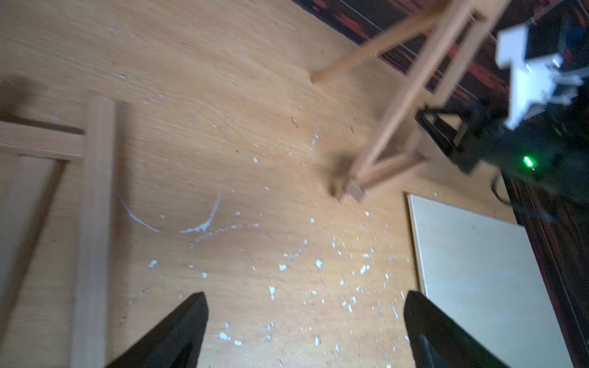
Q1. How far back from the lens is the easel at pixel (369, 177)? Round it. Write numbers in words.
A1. Twenty-nine centimetres

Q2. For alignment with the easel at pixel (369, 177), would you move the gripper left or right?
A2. Right

